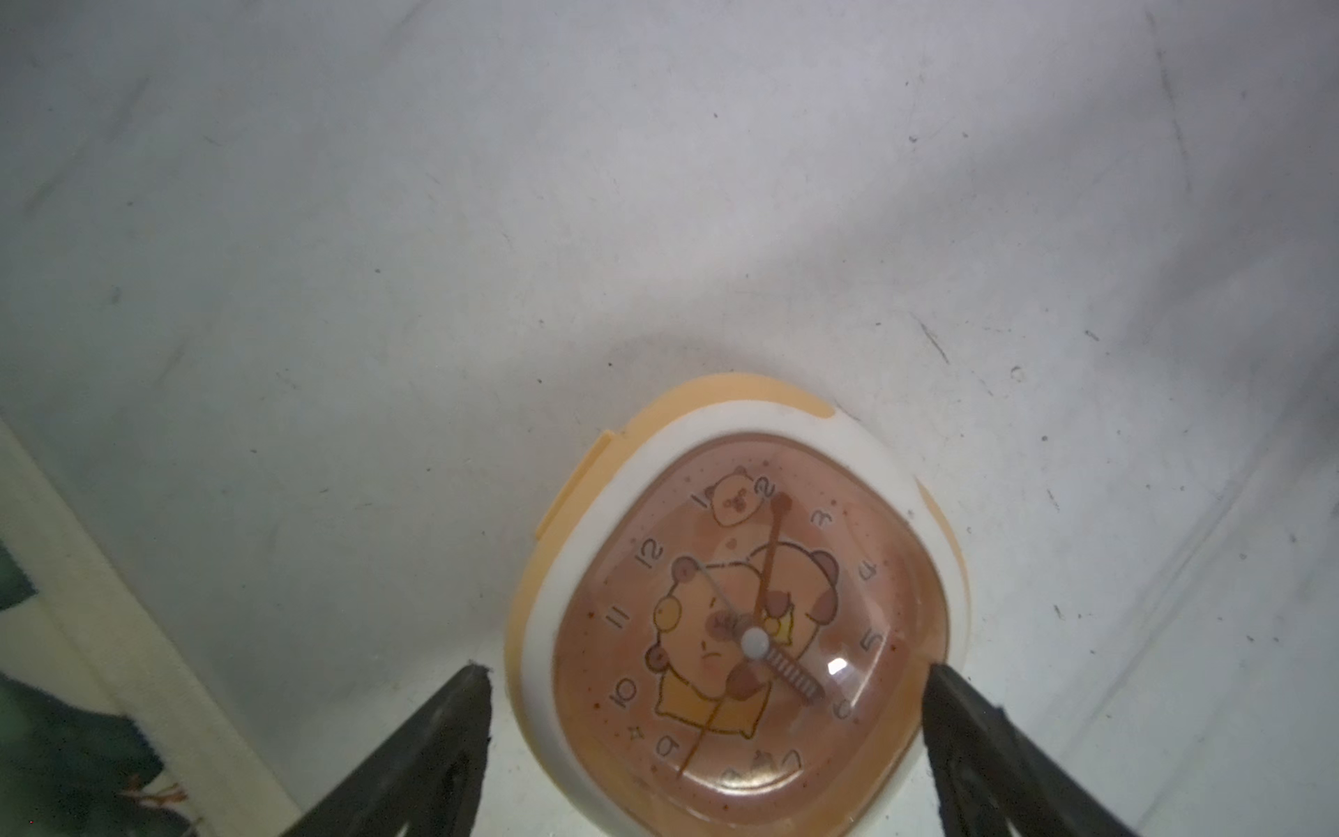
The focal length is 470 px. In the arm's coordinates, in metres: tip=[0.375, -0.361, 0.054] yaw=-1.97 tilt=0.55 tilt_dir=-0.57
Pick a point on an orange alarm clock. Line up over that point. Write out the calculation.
Orange alarm clock: at (740, 616)
Going straight down, the gripper lands at: (692, 680)
Offset right in the picture ≈ 0.010 m
Offset up in the picture ≈ 0.012 m
Picture right, in the arm's axes = (cos(yaw), sin(yaw)) = (cos(-1.97), sin(-1.97)) = (-0.389, -0.921)
Picture up, in the arm's axes = (-sin(yaw), cos(yaw)) = (0.921, -0.389)
Move = offset right × picture right + offset up × picture up = 0.010 × (-0.389, -0.921) + 0.012 × (0.921, -0.389) = (0.007, -0.014) m
New position = tip + move = (0.375, -0.361) + (0.007, -0.014) = (0.382, -0.375) m
Distance to move = √(0.007² + (-0.014)²) = 0.016 m
Lined up already (within 0.02 m)? 0.016 < 0.02, so yes
